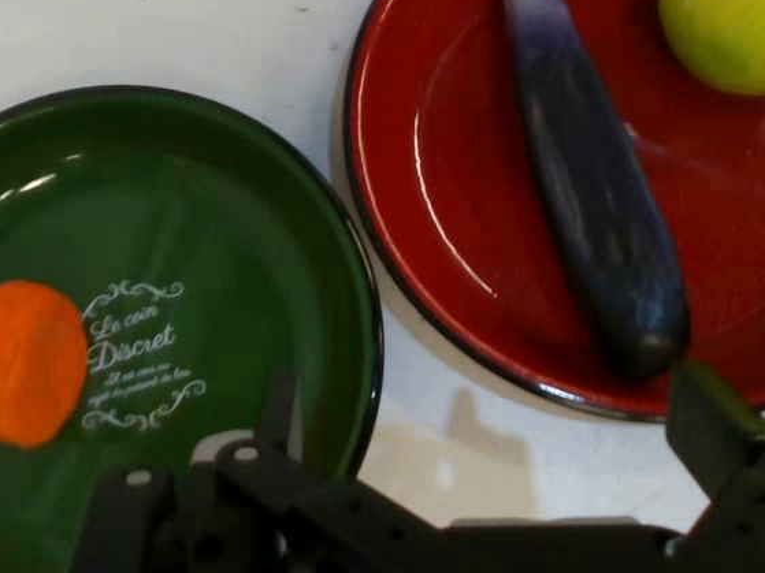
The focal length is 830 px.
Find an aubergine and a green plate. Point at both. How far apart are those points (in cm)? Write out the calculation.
Aubergine: pixel (611, 234), depth ≈ 32.1 cm
Green plate: pixel (207, 255), depth ≈ 36.9 cm
Gap in the image plane ≈ 16.3 cm
Depth gap = 36.9 − 32.1 = 4.8 cm
Total distance = √(gap in the image plane² + depth gap²) = √(16.3² + 4.8²) = 17.0 cm
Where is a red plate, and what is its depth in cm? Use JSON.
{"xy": [446, 200], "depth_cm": 36.9}
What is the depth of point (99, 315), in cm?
36.6
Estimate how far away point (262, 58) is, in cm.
39.5
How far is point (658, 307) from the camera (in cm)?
31.4
